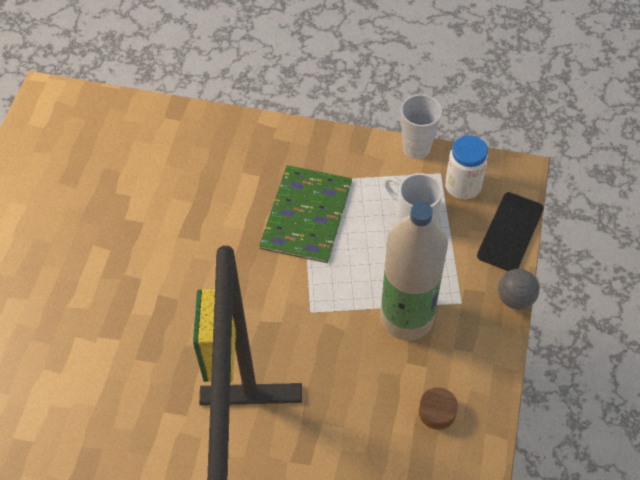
measured depth of the cup at pixel column 416, row 134: 1.7 m
the ball at pixel column 518, row 289 → the jar at pixel column 466, row 167 length: 0.2 m
nearest to cam (pixel column 530, row 464|pixel column 237, row 130): pixel column 237, row 130
the phone at pixel column 510, row 232 distance to camera: 1.7 m
the ball at pixel column 518, row 289 depth (from camera): 1.5 m
the jar at pixel column 466, row 167 camera depth: 1.6 m
pixel column 474, row 437-pixel column 205, row 168 closer to camera: pixel column 474, row 437
